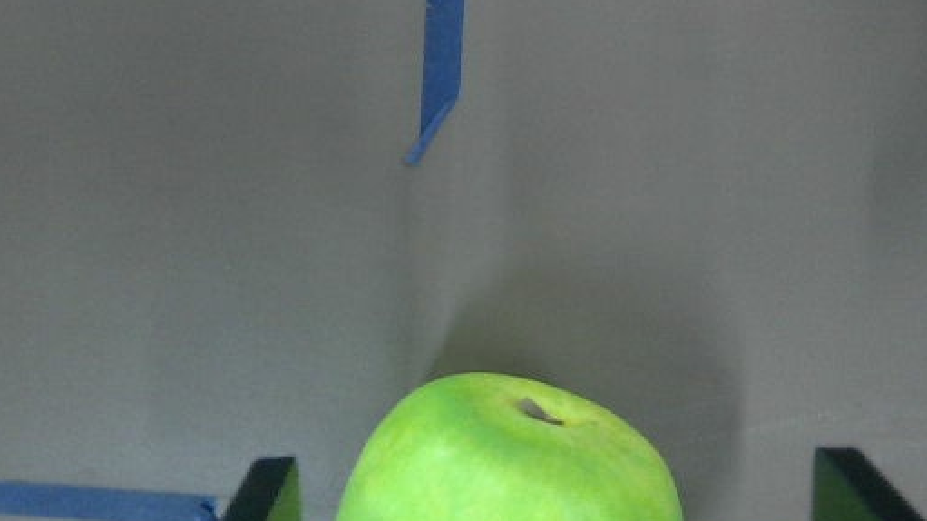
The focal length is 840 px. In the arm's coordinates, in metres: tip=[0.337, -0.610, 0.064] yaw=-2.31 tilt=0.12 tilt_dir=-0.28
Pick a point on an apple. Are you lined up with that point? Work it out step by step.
Apple: at (497, 489)
Where the gripper would land: (548, 428)
Offset right in the image ≈ -0.011 m
Offset up in the image ≈ -0.009 m
Image right, in the arm's axes = (cos(yaw), sin(yaw)) = (cos(-2.31), sin(-2.31)) = (-0.674, -0.739)
Image up, in the arm's axes = (-sin(yaw), cos(yaw)) = (0.739, -0.674)
Move = offset right × image right + offset up × image up = -0.011 × (-0.674, -0.739) + (-0.009) × (0.739, -0.674) = (0.001, 0.014) m
Target = tip + move = (0.337, -0.610) + (0.001, 0.014) = (0.338, -0.596) m
Distance to move = √(0.001² + 0.014²) = 0.014 m
Lined up (within 0.02 m)? 0.014 < 0.02, so yes
